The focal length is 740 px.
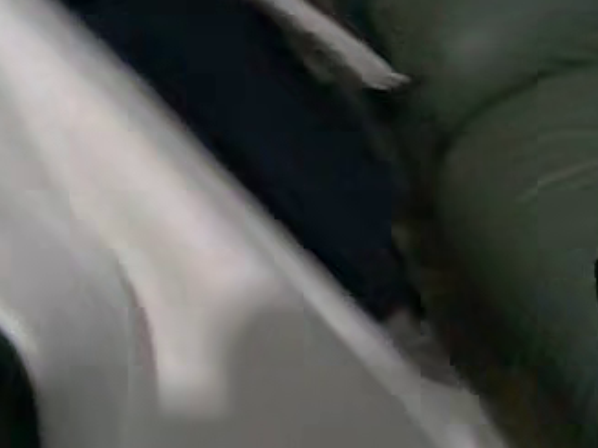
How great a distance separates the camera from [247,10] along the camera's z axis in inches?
20.19

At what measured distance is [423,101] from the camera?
0.813m

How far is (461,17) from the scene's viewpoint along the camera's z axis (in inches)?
31.14

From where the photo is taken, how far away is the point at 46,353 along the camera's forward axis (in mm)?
73

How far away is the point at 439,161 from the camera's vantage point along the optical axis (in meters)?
0.806

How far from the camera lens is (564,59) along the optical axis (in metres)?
0.802

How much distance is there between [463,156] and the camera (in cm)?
78.5

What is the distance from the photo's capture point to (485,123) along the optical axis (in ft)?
2.581

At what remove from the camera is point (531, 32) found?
2.599 ft
